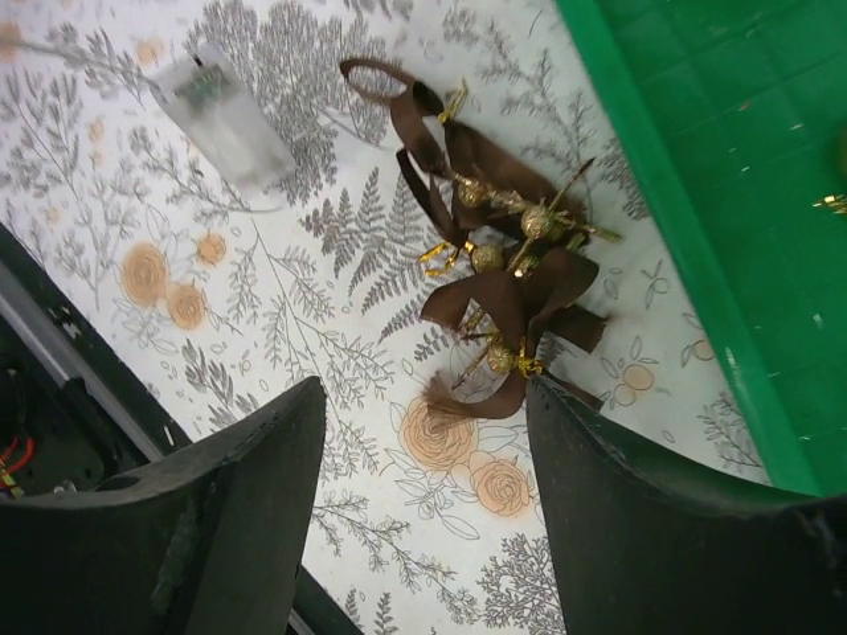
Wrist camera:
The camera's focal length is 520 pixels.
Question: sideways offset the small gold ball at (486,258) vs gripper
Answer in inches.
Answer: I'd say 1.0 inches right.

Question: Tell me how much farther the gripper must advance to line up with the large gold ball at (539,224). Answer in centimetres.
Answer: Around 8.6 centimetres forward.

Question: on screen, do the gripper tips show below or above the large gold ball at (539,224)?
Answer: The gripper tips appear below the large gold ball at (539,224) in the image.

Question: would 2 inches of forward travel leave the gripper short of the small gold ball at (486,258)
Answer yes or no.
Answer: yes

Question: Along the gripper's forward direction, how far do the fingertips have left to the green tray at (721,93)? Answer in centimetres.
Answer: 13.2 centimetres ahead.

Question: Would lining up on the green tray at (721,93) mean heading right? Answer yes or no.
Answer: yes

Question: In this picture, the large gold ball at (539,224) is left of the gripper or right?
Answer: Right, as far as I can tell.

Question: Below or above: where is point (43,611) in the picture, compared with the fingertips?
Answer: Point (43,611) appears below the fingertips in the picture.

